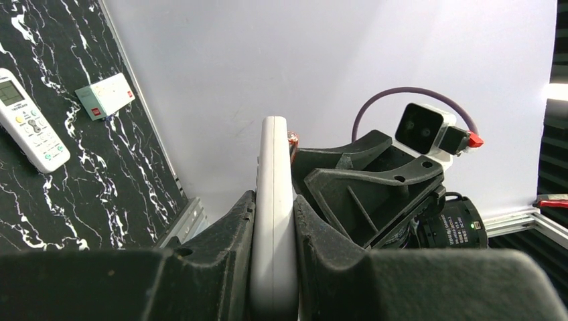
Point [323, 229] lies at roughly 9.6 cm from the camera.
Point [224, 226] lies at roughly 9.8 cm from the camera.
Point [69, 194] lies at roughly 41.8 cm from the camera.
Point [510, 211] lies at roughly 82.4 cm from the camera.
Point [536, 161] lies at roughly 76.1 cm from the camera.
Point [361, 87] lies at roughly 70.8 cm from the camera.
